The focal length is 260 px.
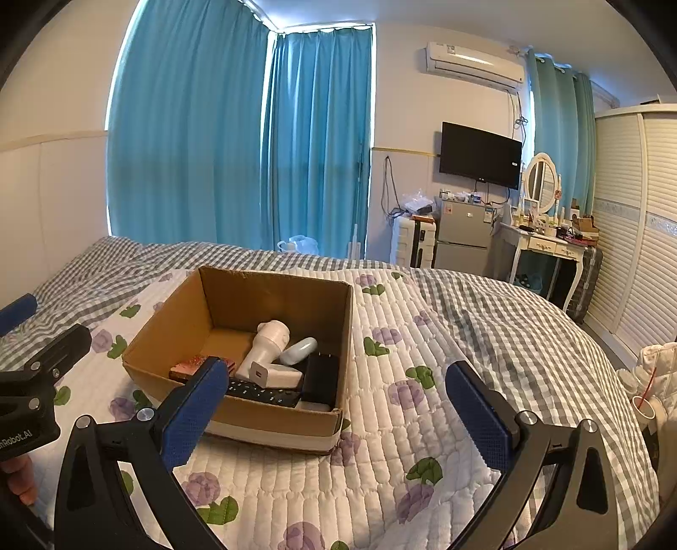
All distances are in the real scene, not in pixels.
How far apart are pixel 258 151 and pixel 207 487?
2.318 metres

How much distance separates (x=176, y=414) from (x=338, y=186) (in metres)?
2.288

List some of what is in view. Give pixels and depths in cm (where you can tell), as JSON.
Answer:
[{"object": "white charger", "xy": [274, 374], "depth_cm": 27.3}, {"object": "small fridge", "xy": [463, 237], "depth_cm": 168.8}, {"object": "black block", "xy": [322, 376], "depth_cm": 28.8}, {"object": "red patterned case", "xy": [190, 365]}, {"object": "black remote", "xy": [262, 396], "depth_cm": 25.4}, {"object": "dressing table", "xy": [545, 246], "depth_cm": 146.0}]

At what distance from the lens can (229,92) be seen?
1.355 meters

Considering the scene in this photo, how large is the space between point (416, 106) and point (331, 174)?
3.148ft

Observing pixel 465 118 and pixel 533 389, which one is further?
pixel 465 118

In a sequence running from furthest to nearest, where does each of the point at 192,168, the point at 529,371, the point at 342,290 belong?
the point at 192,168 > the point at 342,290 > the point at 529,371

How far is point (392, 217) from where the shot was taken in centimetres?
210.9

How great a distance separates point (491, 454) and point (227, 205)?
1.921 metres

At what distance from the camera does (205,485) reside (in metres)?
0.175

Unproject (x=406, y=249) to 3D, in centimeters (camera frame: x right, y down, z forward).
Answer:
(47.8, -24.1, 176.7)

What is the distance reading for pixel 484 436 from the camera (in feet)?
0.217

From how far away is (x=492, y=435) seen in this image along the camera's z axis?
0.061m

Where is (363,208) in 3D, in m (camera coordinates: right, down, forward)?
(0.222, -0.652, 2.196)

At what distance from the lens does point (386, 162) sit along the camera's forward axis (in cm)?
196.9

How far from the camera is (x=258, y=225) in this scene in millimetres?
2230

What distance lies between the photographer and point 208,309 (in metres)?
0.370

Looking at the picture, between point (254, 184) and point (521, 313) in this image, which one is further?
point (254, 184)
